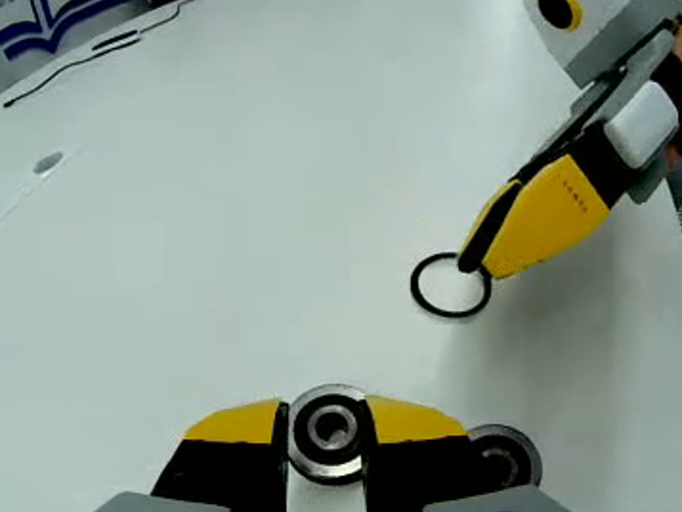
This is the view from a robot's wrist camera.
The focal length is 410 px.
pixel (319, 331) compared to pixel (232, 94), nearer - Pixel (319, 331)
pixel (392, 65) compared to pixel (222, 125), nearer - Pixel (222, 125)
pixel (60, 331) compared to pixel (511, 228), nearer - Pixel (511, 228)
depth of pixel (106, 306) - 225 millimeters
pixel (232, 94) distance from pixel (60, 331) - 319 millimeters
